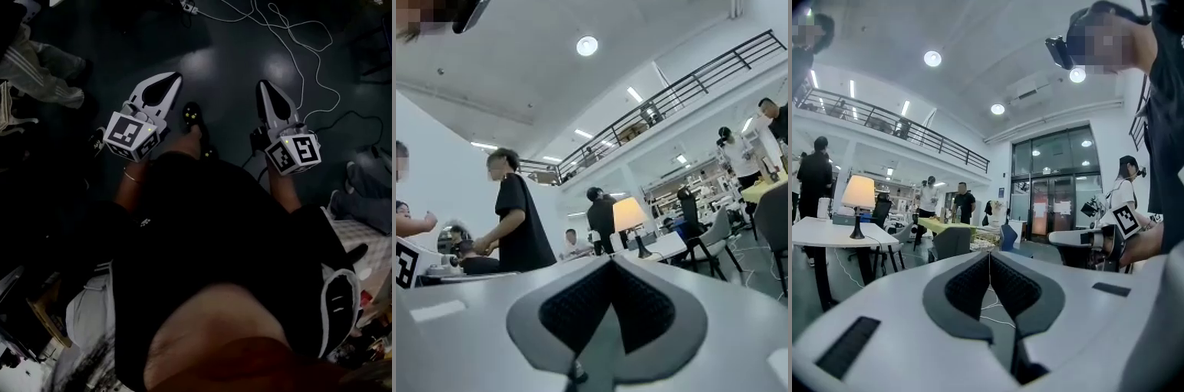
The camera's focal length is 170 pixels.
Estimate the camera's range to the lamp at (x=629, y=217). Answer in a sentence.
Along the camera's viewing axis, the lamp at (x=629, y=217) is 0.90 meters out.
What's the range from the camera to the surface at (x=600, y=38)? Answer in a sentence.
Measured from the camera, the surface at (x=600, y=38) is 3.19 meters away.
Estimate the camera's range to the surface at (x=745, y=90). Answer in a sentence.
The surface at (x=745, y=90) appears at a camera distance of 2.09 meters.
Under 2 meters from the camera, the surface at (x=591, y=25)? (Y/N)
N
